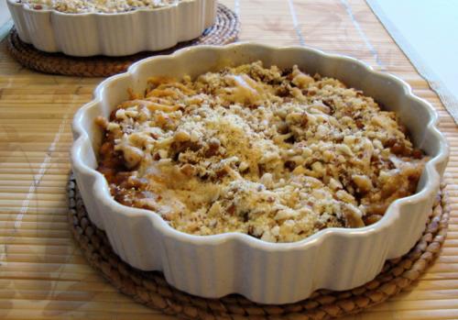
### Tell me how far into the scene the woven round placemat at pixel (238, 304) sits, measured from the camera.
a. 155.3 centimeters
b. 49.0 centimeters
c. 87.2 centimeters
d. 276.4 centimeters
b

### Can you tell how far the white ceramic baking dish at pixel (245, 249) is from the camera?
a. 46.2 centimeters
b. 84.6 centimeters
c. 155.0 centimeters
a

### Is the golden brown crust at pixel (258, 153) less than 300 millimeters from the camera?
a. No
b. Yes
a

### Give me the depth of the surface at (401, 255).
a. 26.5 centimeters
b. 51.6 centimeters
b

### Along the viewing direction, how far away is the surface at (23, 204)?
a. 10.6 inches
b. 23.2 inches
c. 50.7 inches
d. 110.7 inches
b

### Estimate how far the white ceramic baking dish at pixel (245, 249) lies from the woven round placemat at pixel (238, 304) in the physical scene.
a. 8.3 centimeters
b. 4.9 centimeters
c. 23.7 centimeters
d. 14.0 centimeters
b

